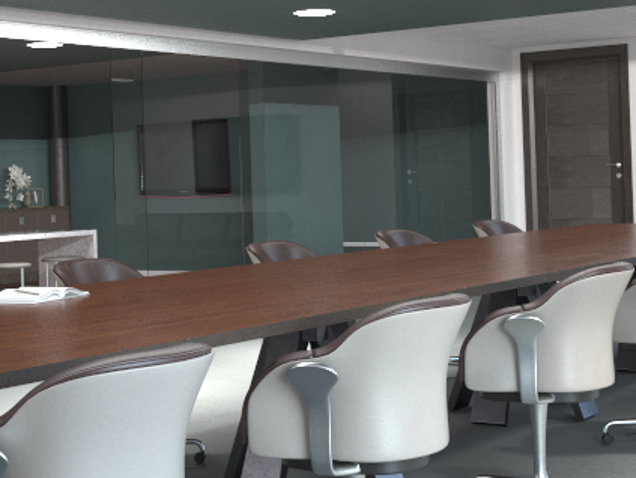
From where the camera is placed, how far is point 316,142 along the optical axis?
32.4 ft

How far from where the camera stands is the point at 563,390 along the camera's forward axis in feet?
12.7

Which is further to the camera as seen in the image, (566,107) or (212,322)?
(566,107)

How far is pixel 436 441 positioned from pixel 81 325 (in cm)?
88

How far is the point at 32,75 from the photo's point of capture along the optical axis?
13971 millimetres

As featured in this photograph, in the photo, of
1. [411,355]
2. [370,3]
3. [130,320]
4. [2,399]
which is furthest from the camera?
[370,3]

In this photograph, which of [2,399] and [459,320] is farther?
[2,399]

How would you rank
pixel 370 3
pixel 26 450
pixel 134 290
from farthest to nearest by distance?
pixel 370 3 → pixel 134 290 → pixel 26 450

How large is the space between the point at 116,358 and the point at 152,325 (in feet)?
3.20

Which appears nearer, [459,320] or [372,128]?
[459,320]

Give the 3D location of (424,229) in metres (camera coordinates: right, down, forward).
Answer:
(0.89, -0.09, 11.21)

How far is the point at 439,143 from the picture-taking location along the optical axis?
450 inches

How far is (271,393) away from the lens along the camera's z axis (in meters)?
3.08

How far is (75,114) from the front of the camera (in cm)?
1558

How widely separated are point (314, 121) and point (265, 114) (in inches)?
24.5

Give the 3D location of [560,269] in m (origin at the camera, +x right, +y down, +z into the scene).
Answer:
(0.81, 0.10, 4.52)

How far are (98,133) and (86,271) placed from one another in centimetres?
1052

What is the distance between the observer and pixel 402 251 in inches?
231

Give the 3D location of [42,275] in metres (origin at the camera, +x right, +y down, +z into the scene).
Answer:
(-2.20, 0.29, 10.66)

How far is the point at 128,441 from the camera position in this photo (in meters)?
2.23

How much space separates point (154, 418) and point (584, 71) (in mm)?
10336

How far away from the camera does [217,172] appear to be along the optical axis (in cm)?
890

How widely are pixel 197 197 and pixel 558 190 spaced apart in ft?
15.2
